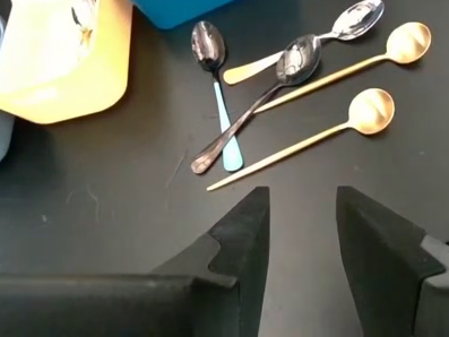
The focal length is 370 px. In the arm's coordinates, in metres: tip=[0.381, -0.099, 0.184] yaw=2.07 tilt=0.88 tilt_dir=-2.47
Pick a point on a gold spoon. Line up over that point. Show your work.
Gold spoon: at (371, 111)
Where the gripper would land: (333, 285)
Offset right in the image: about 0.044 m
Offset up in the image: about 0.133 m
Image right, in the arm's axes = (cos(yaw), sin(yaw)) = (cos(2.07), sin(2.07)) = (-0.479, 0.878)
Image up, in the arm's axes = (-sin(yaw), cos(yaw)) = (-0.878, -0.479)
Move = offset right * image right + offset up * image up = 0.044 * (-0.479, 0.878) + 0.133 * (-0.878, -0.479) = (-0.138, -0.025) m
Target = tip + move = (0.381, -0.099) + (-0.138, -0.025) = (0.243, -0.124) m
Distance to move = sqrt((-0.138)^2 + (-0.025)^2) = 0.140 m
Already lined up (within 0.02 m)? 0.140 >= 0.02, so no
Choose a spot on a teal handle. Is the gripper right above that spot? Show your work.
Teal handle: at (233, 161)
Where the gripper would land: (333, 285)
Offset right in the image: about -0.079 m
Offset up in the image: about 0.106 m
Image right, in the arm's axes = (cos(yaw), sin(yaw)) = (cos(2.07), sin(2.07)) = (-0.479, 0.878)
Image up, in the arm's axes = (-sin(yaw), cos(yaw)) = (-0.878, -0.479)
Move = offset right * image right + offset up * image up = -0.079 * (-0.479, 0.878) + 0.106 * (-0.878, -0.479) = (-0.055, -0.120) m
Target = tip + move = (0.381, -0.099) + (-0.055, -0.120) = (0.326, -0.219) m
Distance to move = sqrt((-0.055)^2 + (-0.120)^2) = 0.132 m
Lined up (within 0.02 m)? 0.132 >= 0.02, so no
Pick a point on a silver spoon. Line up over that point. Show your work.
Silver spoon: at (356, 20)
Where the gripper would land: (333, 285)
Offset right in the image: about 0.044 m
Offset up in the image: about 0.236 m
Image right, in the arm's axes = (cos(yaw), sin(yaw)) = (cos(2.07), sin(2.07)) = (-0.479, 0.878)
Image up, in the arm's axes = (-sin(yaw), cos(yaw)) = (-0.878, -0.479)
Move = offset right * image right + offset up * image up = 0.044 * (-0.479, 0.878) + 0.236 * (-0.878, -0.479) = (-0.228, -0.074) m
Target = tip + move = (0.381, -0.099) + (-0.228, -0.074) = (0.153, -0.173) m
Distance to move = sqrt((-0.228)^2 + (-0.074)^2) = 0.240 m
Already lined up (within 0.02 m)? 0.240 >= 0.02, so no
